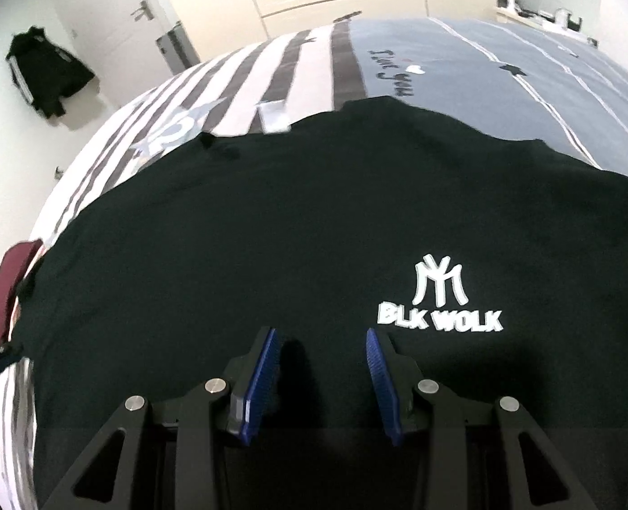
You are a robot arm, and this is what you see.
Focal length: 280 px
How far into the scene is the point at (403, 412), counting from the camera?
67mm
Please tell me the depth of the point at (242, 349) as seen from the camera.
143mm
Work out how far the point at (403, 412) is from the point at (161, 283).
180mm
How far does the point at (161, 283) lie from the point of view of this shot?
181mm
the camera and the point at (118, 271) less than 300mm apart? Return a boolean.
true
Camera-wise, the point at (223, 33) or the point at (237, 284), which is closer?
the point at (237, 284)
